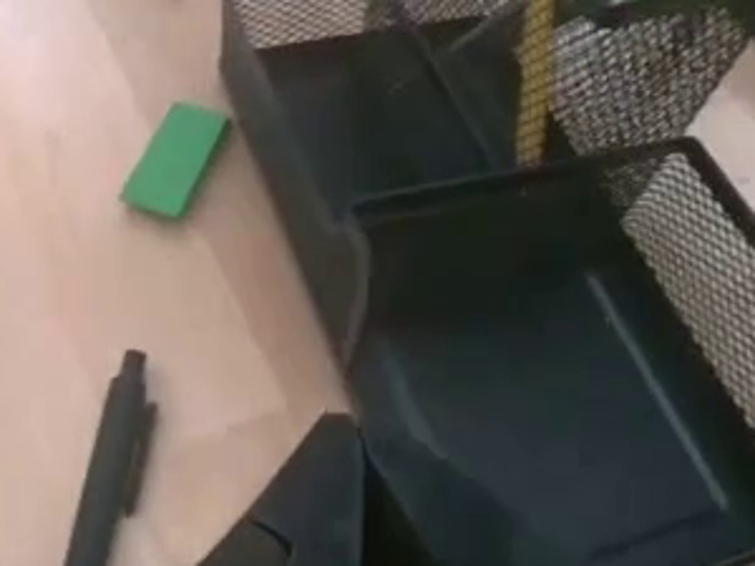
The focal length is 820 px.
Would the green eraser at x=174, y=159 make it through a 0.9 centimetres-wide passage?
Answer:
No
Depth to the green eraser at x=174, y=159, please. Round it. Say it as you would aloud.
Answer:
Twenty-six centimetres
